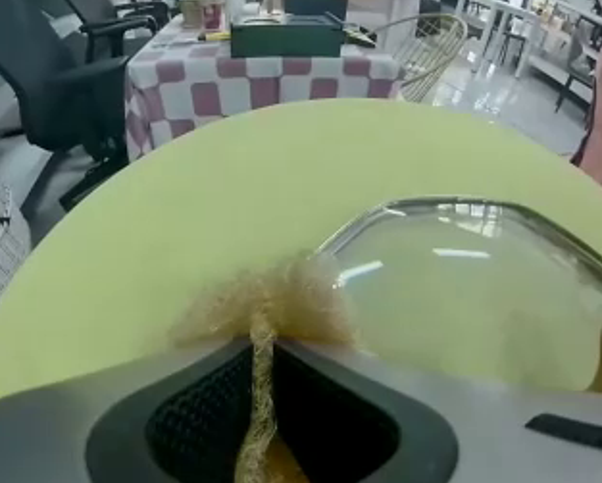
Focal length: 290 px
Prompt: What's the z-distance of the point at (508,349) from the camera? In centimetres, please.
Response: 15.4

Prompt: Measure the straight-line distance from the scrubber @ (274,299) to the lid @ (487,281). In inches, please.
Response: 5.8

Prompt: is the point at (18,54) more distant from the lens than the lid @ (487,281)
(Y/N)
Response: Y

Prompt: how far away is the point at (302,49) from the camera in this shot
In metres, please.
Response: 0.551

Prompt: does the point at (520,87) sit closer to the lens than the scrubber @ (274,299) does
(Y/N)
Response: N

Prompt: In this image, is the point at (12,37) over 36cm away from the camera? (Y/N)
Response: Y

